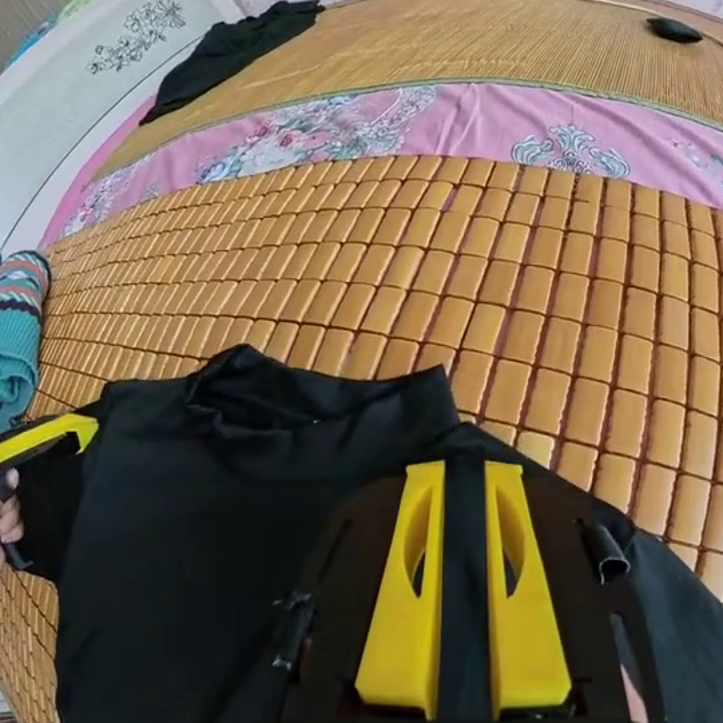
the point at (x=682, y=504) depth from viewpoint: 14.0 centimeters.
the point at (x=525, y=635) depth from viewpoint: 5.0 centimeters.
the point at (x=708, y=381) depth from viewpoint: 16.3 centimeters.
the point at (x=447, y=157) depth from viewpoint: 33.9 centimeters.
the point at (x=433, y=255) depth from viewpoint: 27.8 centimeters.
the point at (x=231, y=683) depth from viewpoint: 18.8 centimeters.
